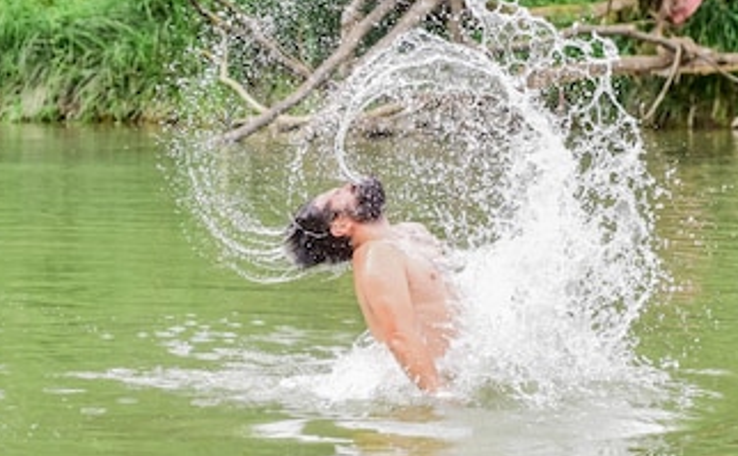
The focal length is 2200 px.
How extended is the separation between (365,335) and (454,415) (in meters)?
2.02

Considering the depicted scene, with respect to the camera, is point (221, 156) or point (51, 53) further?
point (51, 53)

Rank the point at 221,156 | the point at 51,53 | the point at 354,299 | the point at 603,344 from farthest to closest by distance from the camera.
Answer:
the point at 51,53, the point at 221,156, the point at 354,299, the point at 603,344

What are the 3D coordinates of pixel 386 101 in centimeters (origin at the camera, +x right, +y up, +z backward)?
(17, 127, -2227)

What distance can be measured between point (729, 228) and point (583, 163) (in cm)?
694

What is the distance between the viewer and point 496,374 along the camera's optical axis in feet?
29.2

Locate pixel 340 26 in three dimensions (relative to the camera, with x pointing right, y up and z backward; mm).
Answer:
(-298, 2092, -22862)

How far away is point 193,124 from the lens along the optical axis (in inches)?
987

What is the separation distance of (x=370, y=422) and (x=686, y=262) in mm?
5279

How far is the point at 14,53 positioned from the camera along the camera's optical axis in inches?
1043

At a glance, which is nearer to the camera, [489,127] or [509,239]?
[509,239]

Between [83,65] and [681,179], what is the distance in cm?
1005

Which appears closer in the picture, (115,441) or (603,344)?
(115,441)

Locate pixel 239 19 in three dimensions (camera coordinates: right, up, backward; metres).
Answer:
(-1.34, 2.17, -22.94)

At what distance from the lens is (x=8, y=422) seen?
7928 mm

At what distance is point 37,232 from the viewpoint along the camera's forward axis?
14.3 meters

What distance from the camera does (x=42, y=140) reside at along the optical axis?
75.7ft

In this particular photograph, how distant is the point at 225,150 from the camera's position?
2116 cm

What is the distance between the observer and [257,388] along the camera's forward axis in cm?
878

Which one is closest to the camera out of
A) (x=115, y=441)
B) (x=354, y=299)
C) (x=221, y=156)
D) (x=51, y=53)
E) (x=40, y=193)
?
(x=115, y=441)

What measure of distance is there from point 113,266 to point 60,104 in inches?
543

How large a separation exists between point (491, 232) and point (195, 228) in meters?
2.20

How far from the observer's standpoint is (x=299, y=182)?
718 inches
